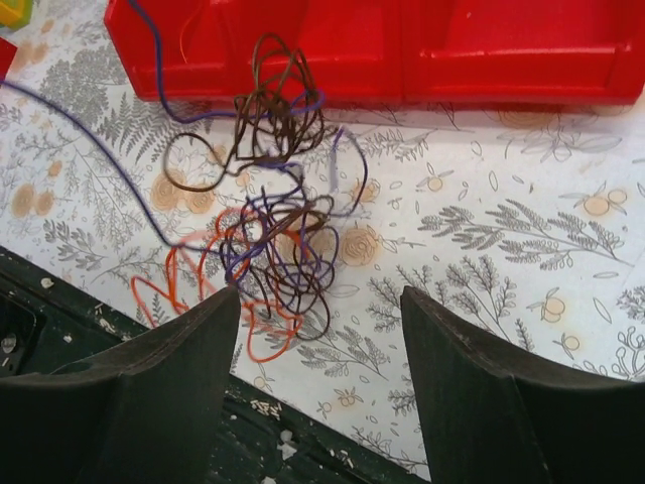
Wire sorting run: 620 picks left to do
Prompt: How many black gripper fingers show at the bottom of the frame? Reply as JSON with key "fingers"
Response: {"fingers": 2}

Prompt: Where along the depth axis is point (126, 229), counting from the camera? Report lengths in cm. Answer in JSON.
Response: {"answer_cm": 36.0}

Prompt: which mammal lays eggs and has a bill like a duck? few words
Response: The platypus

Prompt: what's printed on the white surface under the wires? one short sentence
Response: It has a botanical print of leafy sprigs and small orange-tan blooms.

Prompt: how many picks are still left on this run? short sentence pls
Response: There are 620 picks left to do.

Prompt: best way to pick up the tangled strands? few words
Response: Pinch the bunch, lift slowly, watch for snags

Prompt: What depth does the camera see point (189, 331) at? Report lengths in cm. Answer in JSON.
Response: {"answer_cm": 9.8}

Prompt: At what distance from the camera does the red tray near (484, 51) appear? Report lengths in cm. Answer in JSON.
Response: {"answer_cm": 21.3}

